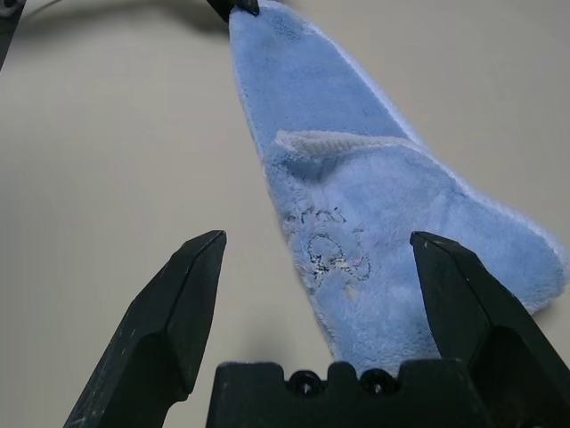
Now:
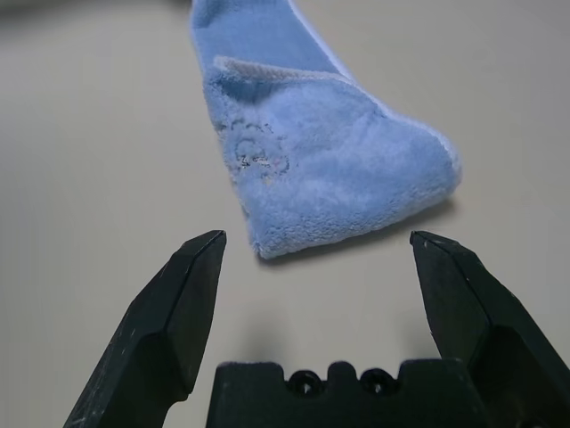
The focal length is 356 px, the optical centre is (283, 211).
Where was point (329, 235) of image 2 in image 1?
hidden
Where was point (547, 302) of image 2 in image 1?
out of view
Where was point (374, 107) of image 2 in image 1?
[451, 183]
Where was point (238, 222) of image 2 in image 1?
[309, 327]
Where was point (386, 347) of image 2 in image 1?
out of view
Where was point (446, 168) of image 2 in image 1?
[557, 275]
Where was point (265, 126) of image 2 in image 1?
[335, 210]
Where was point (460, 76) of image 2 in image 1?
[532, 134]
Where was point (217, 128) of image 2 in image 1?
[283, 217]
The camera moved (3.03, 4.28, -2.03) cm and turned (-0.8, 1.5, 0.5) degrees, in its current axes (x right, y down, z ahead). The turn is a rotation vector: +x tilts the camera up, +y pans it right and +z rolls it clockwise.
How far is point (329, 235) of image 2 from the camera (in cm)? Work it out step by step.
Same point in image 1: hidden, so can't triangulate
Depth by eye ≈ 15.3 cm
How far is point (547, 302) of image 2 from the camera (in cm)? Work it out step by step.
Same point in image 1: out of view, so can't triangulate
Depth by eye ≈ 15.8 cm
